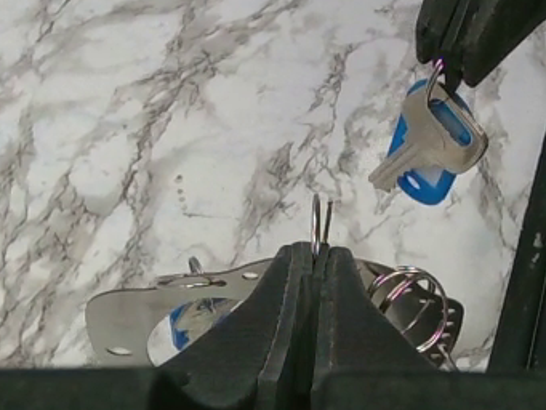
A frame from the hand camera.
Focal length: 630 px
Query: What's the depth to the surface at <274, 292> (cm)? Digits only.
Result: 11
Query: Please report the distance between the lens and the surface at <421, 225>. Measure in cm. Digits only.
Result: 50
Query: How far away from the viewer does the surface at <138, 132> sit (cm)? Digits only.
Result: 55
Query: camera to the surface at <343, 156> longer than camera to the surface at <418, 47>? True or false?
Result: True.
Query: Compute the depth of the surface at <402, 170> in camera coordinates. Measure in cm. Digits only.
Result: 17
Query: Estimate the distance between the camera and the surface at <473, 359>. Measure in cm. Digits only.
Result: 44
